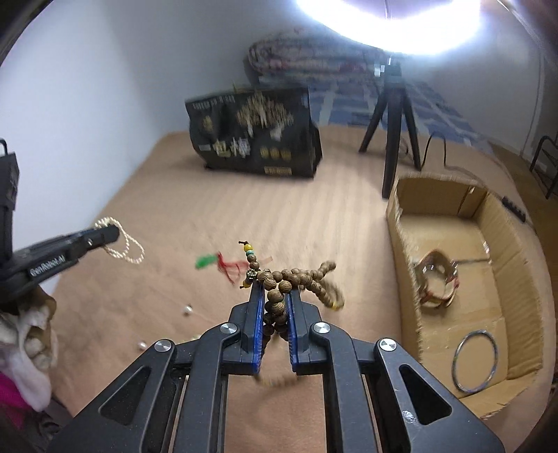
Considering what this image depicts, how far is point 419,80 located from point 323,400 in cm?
158.8

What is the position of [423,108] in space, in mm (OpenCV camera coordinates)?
(546, -453, 549)

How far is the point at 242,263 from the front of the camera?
25.5 cm

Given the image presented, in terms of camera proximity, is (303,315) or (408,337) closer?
(303,315)

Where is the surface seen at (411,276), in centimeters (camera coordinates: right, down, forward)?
(10.9, 3.6, 14.4)

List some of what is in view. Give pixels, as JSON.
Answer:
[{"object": "metal ring", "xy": [474, 361]}, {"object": "bangle", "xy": [436, 284]}, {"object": "brown wooden bead necklace", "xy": [296, 277]}, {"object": "open cardboard box", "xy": [464, 265]}]

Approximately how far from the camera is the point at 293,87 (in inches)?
9.61

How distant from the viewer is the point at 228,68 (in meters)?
0.75

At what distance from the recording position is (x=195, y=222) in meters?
0.32

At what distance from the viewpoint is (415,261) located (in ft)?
0.67

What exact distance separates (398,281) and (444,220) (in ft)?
0.42

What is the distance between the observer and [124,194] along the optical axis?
42.7cm

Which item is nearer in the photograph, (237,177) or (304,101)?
(304,101)

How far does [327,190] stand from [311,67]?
86.0 centimetres

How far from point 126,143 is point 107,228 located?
440 millimetres

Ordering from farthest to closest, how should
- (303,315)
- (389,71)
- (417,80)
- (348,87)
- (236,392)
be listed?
(417,80) > (348,87) > (389,71) > (236,392) > (303,315)

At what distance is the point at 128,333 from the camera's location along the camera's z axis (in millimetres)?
212

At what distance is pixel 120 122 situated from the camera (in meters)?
0.41
